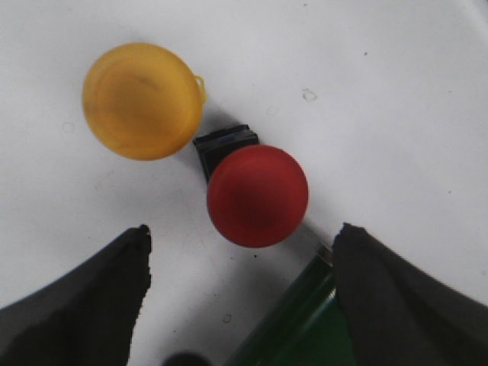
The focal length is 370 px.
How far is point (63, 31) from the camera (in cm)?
17.8
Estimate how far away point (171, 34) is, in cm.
18.9
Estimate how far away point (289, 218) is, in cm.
13.9
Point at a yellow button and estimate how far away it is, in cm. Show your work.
Location: (145, 98)
Endpoints: (105, 145), (178, 58)
Size in pixels = √((178 − 105)² + (145 − 58)²) = 114 px
True size ≈ 3.8 cm
Distance = focal length × true size ÷ size in pixels = 370 × 3.8 ÷ 114 = 12.3 cm
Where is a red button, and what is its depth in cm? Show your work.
Location: (258, 188)
Endpoints: (258, 145), (258, 246)
Size in pixels = 246 − 145 = 101 px
True size ≈ 3.8 cm
Distance = focal length × true size ÷ size in pixels = 370 × 3.8 ÷ 101 = 13.9 cm
